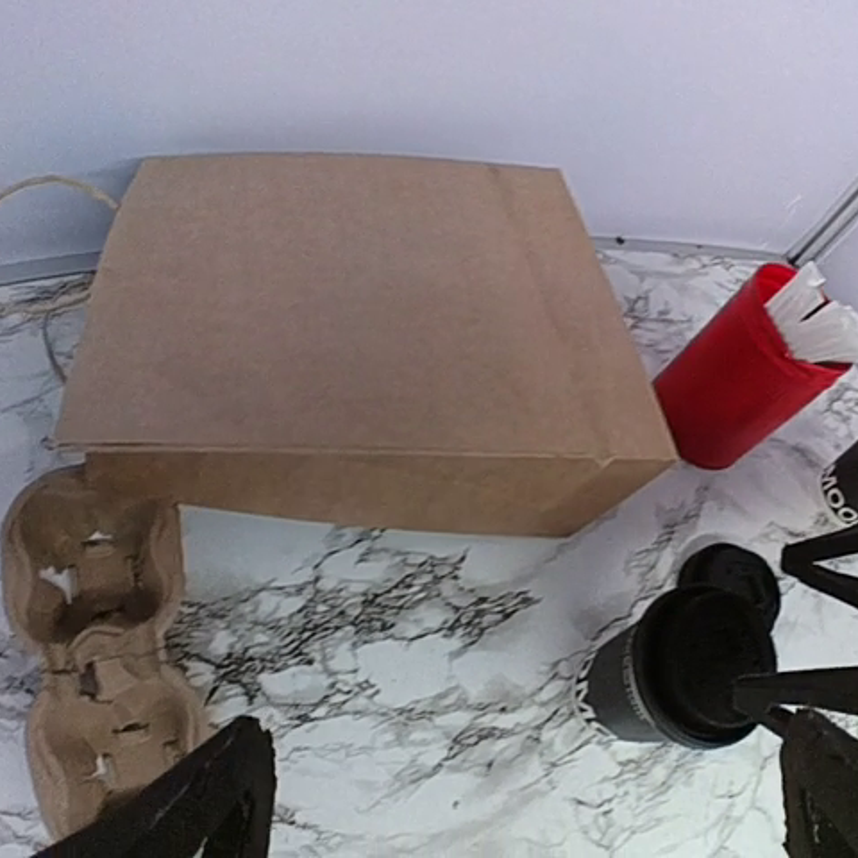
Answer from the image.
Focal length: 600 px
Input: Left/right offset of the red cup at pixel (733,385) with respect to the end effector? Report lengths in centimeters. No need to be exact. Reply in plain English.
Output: Laterally, the red cup at pixel (733,385) lies away from the gripper tips by 16 cm to the right.
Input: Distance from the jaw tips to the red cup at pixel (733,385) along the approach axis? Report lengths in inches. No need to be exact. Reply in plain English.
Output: Depth-wise, along the approach, the red cup at pixel (733,385) lies in front of the fingers by 14 in.
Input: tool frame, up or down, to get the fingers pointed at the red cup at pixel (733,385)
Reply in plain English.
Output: To aim directly at the red cup at pixel (733,385), the end effector must shift, in its own frame, down.
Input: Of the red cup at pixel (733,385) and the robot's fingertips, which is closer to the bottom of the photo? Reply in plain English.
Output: The robot's fingertips are closer to the bottom edge than the red cup at pixel (733,385).
